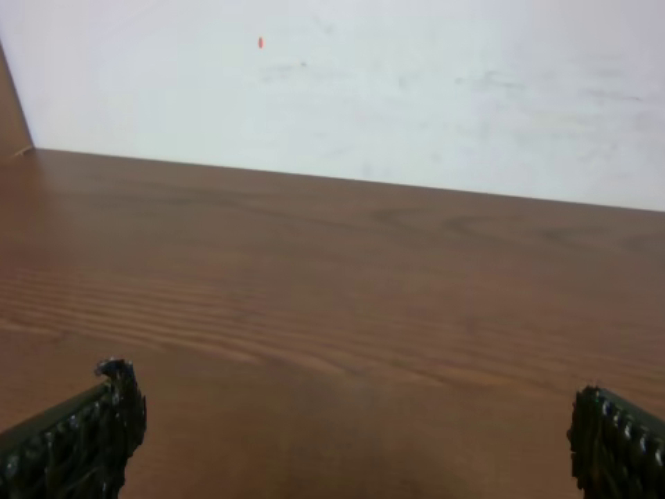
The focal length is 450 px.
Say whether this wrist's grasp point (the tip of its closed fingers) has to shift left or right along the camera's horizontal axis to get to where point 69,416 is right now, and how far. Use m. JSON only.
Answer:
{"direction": "left", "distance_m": 0.049}

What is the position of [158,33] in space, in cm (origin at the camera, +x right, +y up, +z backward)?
(-21.3, 26.5, -56.4)

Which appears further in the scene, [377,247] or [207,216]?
[207,216]

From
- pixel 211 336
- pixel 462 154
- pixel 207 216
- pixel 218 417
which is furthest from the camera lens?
pixel 462 154

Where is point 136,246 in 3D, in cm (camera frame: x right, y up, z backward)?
(-19.4, 0.3, -45.7)

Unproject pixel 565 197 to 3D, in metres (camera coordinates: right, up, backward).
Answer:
(0.311, 0.069, -0.580)

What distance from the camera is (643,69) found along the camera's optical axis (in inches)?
19.30

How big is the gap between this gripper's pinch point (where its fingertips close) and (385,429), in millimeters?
205

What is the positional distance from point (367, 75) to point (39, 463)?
54.2 cm

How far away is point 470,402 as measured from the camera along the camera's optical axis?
11.84 inches

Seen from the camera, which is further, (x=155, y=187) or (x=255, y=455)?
(x=155, y=187)

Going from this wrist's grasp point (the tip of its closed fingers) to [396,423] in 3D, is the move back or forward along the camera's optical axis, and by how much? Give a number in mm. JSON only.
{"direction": "forward", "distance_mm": 191}

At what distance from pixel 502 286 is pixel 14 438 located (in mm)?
404

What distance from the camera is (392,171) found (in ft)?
1.974

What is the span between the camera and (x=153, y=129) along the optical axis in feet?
2.066

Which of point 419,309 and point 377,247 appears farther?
point 377,247

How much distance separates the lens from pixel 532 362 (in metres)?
0.334

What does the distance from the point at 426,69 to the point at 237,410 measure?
43.4 centimetres

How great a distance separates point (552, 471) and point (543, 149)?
41.6 centimetres

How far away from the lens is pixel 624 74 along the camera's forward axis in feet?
1.627

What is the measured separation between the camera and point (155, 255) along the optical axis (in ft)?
1.455

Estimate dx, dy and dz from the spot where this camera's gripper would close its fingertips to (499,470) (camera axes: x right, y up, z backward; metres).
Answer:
(0.094, -0.097, -0.163)

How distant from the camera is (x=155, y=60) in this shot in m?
0.580

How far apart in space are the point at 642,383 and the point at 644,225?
298 millimetres

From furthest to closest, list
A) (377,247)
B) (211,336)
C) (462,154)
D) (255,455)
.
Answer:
(462,154)
(377,247)
(211,336)
(255,455)

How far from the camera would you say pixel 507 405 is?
29.9 cm

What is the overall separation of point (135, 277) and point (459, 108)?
1.345ft
